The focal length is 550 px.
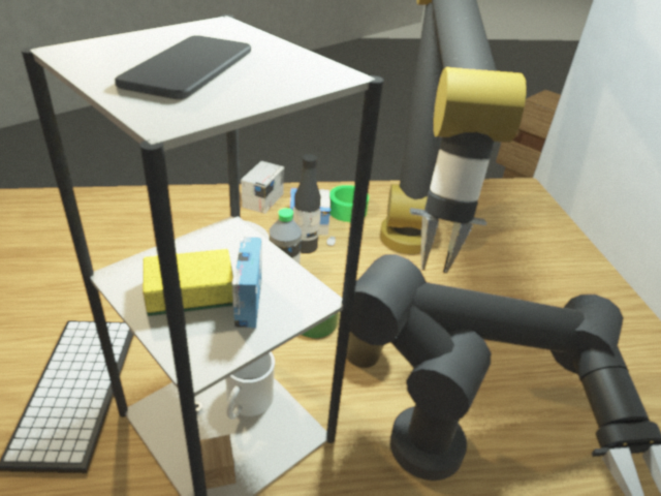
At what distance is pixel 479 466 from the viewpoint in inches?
33.68

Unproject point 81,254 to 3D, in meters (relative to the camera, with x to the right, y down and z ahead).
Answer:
(-0.311, 0.008, 0.669)

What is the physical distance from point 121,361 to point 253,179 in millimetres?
565

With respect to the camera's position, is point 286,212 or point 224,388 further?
point 286,212

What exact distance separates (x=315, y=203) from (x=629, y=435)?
69.5 centimetres

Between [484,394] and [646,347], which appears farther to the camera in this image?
[646,347]

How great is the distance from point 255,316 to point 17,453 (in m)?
0.47

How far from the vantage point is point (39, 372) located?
3.045 feet

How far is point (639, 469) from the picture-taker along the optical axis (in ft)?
2.87

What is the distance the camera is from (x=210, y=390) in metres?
0.92

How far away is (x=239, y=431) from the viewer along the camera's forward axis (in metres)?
0.86

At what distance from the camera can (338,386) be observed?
0.78 metres

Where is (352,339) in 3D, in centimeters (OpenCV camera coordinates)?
(3.8, 15.8, 94.8)

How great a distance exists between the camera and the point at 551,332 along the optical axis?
80.5 centimetres

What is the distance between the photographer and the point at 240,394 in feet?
2.79

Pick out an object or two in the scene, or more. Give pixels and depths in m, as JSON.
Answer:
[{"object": "cube", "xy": [218, 461], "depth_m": 0.763}, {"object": "sponge", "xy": [197, 281], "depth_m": 0.645}, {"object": "box", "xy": [248, 282], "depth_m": 0.606}, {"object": "phone", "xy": [183, 67], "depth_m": 0.489}]

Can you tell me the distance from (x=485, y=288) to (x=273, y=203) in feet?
1.83
